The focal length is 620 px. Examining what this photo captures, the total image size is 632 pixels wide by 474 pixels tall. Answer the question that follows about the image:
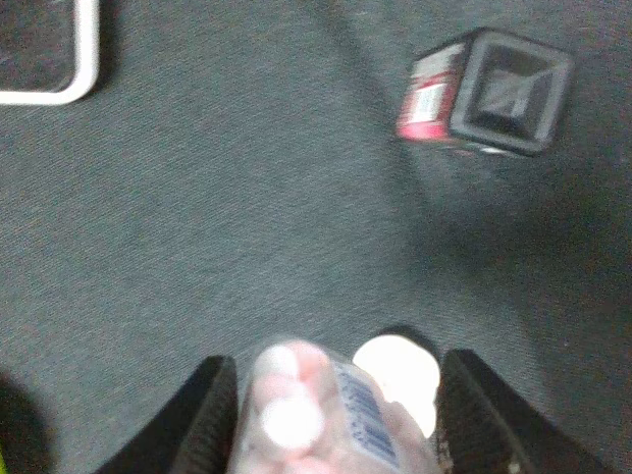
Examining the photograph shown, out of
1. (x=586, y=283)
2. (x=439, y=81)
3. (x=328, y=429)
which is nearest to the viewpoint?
(x=328, y=429)

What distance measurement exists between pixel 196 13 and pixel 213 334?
0.141 m

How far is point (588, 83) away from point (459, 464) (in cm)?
23.7

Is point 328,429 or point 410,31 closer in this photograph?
point 328,429

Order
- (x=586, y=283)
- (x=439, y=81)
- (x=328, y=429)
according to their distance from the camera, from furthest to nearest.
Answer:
(x=586, y=283), (x=439, y=81), (x=328, y=429)

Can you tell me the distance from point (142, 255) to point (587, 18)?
0.754 feet

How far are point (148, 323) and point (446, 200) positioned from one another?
14.8cm

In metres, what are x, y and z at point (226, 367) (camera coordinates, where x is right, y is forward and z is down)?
(-0.016, 0.112, 0.024)

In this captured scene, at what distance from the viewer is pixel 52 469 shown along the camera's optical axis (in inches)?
11.15

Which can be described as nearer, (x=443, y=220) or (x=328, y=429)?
(x=328, y=429)

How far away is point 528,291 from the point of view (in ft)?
0.981

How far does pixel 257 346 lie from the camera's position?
0.287 metres

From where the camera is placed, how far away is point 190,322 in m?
0.283

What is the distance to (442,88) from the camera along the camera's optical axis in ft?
0.789

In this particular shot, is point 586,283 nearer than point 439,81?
No

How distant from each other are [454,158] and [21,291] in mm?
200

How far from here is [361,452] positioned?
0.306 ft

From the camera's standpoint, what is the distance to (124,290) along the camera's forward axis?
0.911 ft

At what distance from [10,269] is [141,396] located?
0.261 ft

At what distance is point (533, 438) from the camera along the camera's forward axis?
0.286ft

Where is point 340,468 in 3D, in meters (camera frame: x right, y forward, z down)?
(0.004, 0.091, 0.034)

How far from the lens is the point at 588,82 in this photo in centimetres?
29.1

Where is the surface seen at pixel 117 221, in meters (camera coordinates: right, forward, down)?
(-0.087, 0.273, -0.007)
